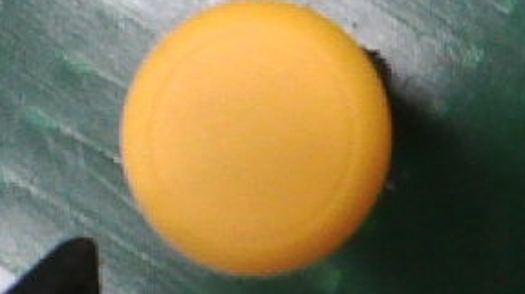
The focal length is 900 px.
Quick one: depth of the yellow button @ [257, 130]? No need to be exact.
It's roughly 12 centimeters from the lens.
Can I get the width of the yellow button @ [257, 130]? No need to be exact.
Probably around 4 centimeters.
